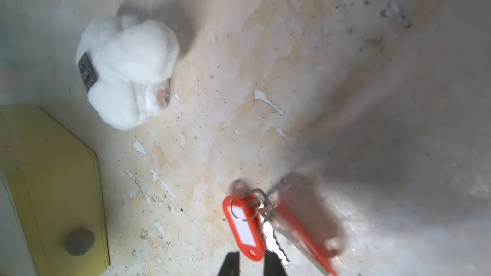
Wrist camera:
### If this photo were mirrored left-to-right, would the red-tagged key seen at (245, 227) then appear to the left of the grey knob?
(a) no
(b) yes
b

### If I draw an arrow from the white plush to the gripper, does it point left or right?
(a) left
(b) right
b

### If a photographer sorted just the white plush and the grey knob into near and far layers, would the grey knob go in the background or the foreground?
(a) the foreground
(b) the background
b

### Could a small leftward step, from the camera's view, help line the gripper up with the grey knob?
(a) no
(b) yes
b

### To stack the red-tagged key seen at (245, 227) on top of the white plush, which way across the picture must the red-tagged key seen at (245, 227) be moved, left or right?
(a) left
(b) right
a

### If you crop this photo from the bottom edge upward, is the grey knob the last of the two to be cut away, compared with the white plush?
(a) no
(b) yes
a

